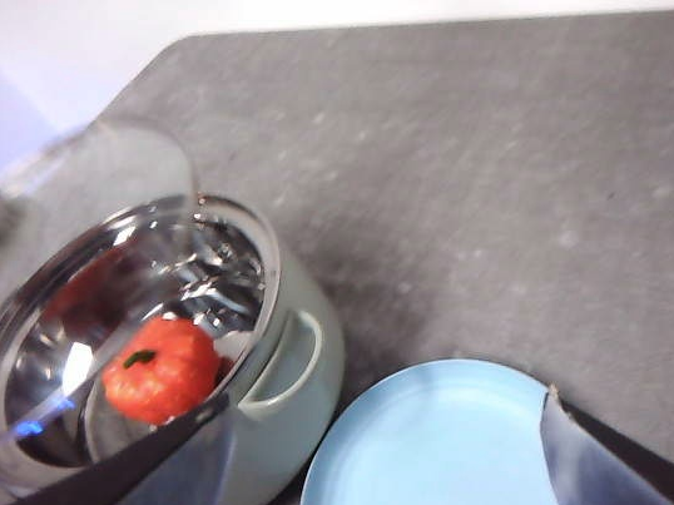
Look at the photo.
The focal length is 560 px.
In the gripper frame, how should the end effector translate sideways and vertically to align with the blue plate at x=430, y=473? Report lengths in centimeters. 3 cm to the right, 19 cm down.
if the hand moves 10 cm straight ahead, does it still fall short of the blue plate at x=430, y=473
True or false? True.
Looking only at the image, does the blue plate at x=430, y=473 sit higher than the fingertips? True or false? False.
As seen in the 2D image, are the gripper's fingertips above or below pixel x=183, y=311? Below.
